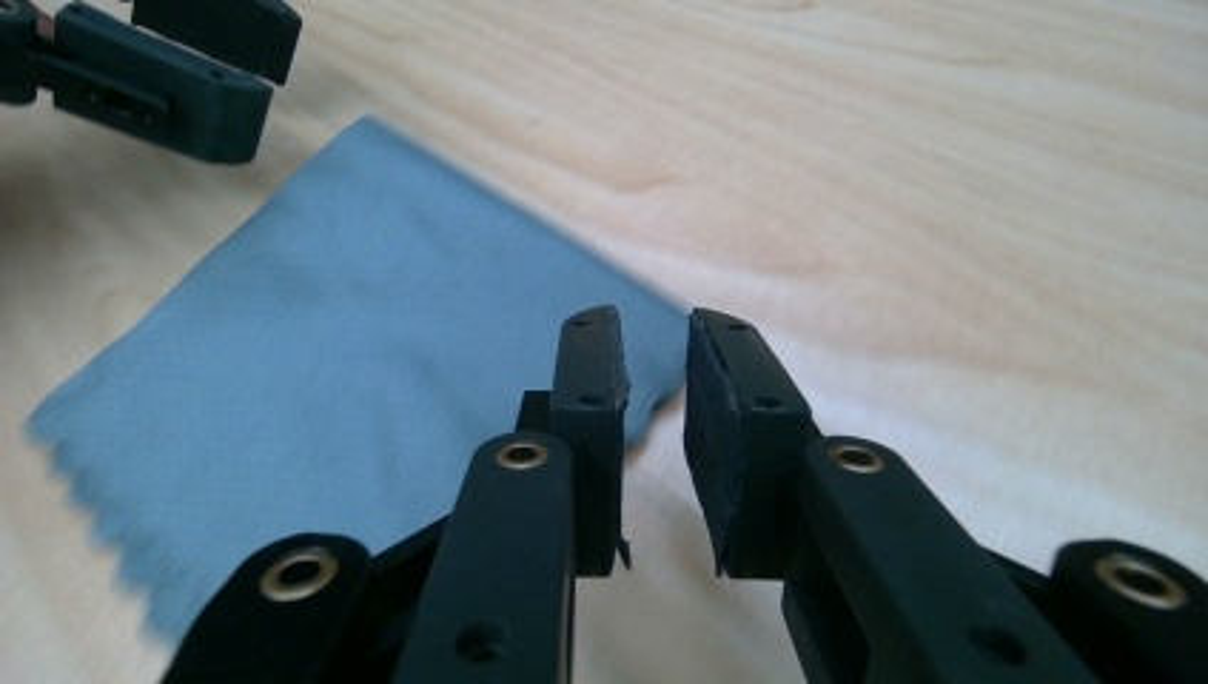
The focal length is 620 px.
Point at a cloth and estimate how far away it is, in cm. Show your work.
Pixel: (286, 411)
Edges: (99, 529), (562, 239)
Span in pixels = √((562 - 99)² + (529 - 239)²) = 546 px
True span ≈ 12.7 cm
Depth = focal length · true span / span in pixels = 620 · 12.7 / 546 = 14.4 cm
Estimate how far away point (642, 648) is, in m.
0.11
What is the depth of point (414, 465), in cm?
13.3
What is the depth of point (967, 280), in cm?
14.6
